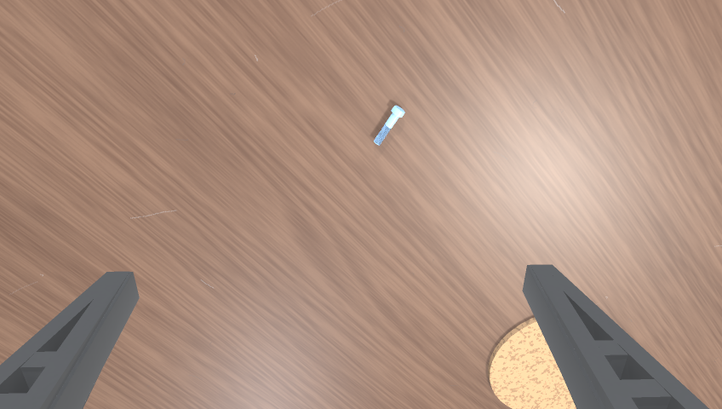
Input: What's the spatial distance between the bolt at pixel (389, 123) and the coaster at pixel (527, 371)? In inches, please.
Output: Best guess: 7.7 in.
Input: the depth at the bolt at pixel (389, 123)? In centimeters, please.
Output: I'd say 26.0 cm.
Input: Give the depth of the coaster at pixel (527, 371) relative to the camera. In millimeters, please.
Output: Approximately 347 mm.
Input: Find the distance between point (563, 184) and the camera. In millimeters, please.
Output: That's 286 mm.
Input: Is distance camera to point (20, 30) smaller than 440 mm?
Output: Yes
